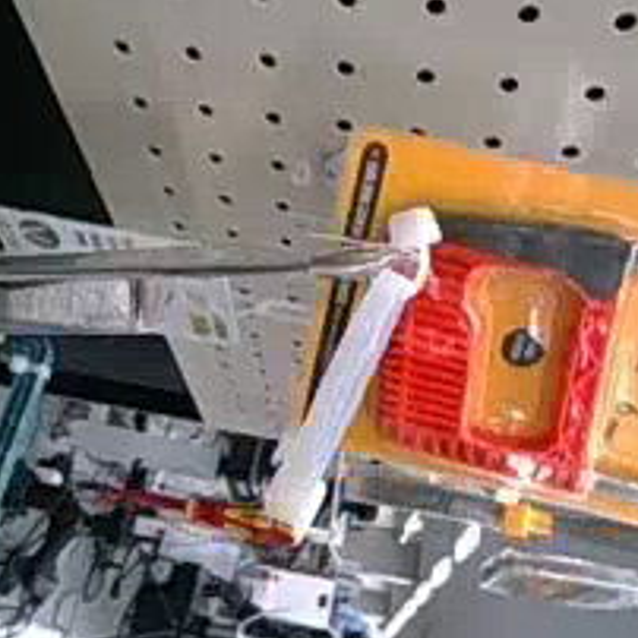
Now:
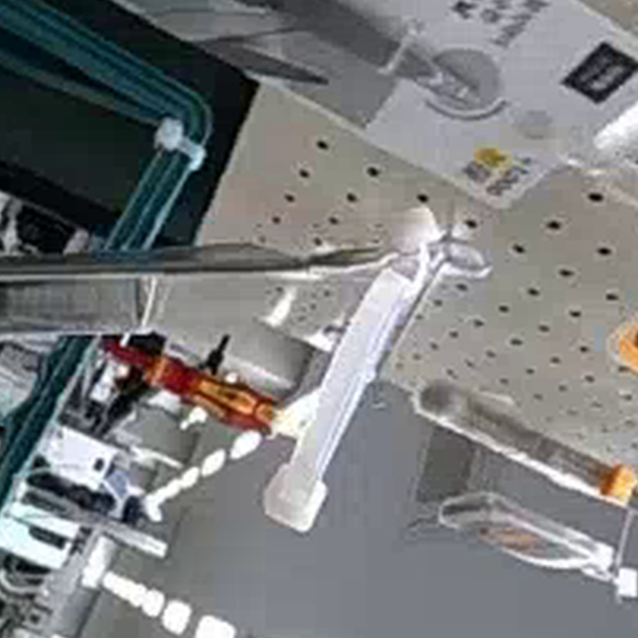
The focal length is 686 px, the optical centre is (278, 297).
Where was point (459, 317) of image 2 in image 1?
hidden
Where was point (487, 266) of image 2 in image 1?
hidden
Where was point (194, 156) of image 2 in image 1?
[43, 373]
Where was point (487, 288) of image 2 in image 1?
hidden
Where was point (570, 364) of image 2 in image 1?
hidden
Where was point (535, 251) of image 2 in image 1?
hidden
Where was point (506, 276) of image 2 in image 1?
hidden
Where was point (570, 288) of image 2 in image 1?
hidden
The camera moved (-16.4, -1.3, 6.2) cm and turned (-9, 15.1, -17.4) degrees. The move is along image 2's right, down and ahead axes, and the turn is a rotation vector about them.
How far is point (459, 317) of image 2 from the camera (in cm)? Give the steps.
In image 1: hidden, so can't triangulate
Estimated depth ≈ 45.3 cm
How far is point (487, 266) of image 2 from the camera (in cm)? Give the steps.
In image 1: hidden, so can't triangulate
Estimated depth ≈ 39.0 cm
